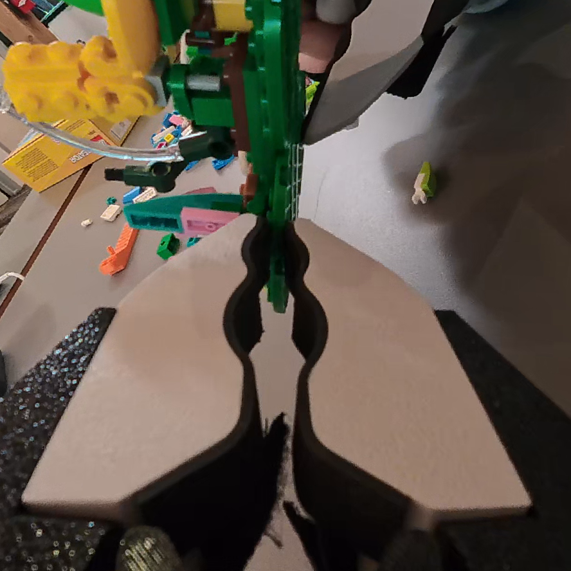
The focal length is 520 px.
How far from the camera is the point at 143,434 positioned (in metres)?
0.072

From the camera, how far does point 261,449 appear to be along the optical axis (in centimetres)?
21.0

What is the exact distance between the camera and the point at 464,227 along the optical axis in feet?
0.712

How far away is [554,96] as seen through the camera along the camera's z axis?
0.231 meters

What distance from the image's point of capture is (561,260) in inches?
7.16

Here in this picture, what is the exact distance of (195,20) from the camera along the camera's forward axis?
0.099 metres

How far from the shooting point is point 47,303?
0.446 m
